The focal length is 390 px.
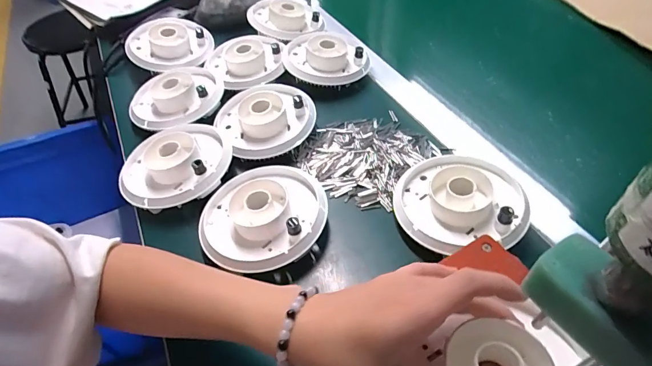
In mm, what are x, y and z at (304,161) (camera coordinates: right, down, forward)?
(-25, -26, 451)

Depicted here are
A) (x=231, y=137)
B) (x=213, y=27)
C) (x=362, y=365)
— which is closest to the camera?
(x=362, y=365)

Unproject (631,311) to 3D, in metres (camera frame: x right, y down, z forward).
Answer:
(0.120, 0.050, 0.151)

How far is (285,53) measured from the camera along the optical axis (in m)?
0.567

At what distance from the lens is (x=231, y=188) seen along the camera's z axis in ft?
1.329

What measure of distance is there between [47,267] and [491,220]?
356 millimetres

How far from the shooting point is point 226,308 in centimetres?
24.3

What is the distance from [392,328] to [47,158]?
0.872 m

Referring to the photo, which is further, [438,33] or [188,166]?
[438,33]

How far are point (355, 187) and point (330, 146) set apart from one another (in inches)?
2.77

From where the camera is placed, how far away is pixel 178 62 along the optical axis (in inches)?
22.49

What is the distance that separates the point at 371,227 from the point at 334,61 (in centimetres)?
27.2

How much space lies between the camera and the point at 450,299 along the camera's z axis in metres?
0.203

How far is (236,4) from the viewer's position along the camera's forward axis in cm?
64.0

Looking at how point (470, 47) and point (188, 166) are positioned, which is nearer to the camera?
point (188, 166)

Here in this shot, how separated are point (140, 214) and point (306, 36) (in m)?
0.351

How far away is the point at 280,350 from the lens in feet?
0.709

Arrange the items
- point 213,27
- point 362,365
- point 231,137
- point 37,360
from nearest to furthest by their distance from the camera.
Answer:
point 362,365 → point 37,360 → point 231,137 → point 213,27

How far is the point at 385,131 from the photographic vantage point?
0.481 metres

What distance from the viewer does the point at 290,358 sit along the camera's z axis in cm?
21.6

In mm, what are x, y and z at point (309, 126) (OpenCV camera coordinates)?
(-20, -67, 458)

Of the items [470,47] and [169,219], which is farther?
[470,47]

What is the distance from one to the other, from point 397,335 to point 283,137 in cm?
30.7
